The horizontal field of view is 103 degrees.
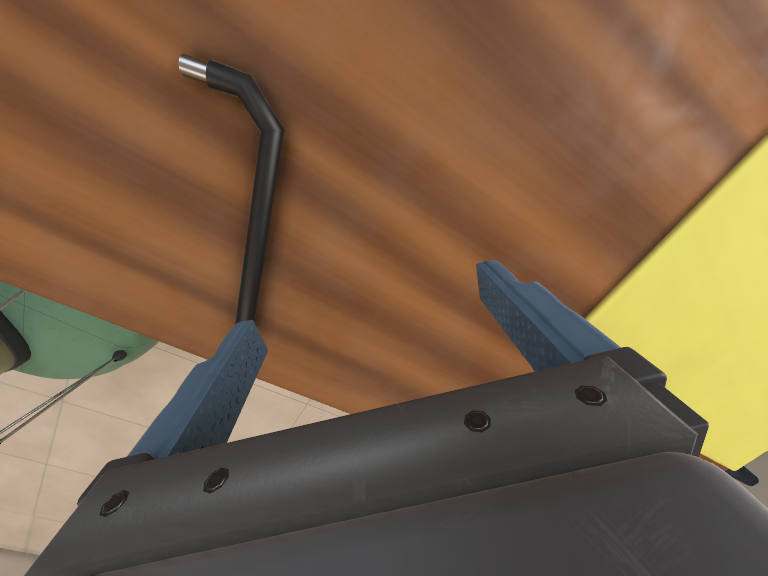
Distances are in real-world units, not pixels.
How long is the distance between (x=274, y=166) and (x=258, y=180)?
1.1 centimetres

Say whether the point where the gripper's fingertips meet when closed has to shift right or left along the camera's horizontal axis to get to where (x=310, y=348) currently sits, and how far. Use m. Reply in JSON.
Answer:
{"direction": "left", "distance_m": 0.044}

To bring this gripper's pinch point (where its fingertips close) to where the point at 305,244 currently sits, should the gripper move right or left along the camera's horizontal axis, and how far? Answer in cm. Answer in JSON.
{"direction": "left", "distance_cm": 3.9}

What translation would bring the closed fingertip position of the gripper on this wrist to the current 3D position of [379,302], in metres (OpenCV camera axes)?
(0.005, -0.001, 0.053)

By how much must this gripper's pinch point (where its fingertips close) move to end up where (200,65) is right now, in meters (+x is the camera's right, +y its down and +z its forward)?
(-0.074, -0.110, -0.015)

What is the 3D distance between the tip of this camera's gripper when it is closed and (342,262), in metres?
0.051

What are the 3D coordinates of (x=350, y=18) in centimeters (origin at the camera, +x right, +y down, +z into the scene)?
(-1.5, -12.4, 14.1)

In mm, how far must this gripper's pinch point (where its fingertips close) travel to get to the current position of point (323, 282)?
56

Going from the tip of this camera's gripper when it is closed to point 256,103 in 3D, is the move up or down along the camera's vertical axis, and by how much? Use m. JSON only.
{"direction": "up", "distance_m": 0.097}

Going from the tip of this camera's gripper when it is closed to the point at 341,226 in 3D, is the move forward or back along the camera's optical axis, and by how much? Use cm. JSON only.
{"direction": "forward", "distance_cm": 3.0}

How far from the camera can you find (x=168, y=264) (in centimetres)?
18.5

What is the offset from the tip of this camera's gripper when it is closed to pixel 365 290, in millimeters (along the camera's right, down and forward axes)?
(-4, -9, 49)

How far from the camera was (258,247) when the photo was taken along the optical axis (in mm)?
173

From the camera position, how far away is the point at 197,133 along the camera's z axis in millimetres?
157

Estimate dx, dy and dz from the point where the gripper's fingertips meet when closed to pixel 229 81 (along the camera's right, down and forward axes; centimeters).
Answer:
(-6.2, -10.4, -1.4)

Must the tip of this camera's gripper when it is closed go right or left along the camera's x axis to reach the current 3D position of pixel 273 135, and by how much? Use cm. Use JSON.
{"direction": "left", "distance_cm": 4.6}

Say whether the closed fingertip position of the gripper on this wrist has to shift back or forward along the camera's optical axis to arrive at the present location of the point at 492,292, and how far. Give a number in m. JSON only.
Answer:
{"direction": "back", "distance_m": 0.024}

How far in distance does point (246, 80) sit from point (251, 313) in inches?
4.88

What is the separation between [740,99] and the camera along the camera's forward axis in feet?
0.545
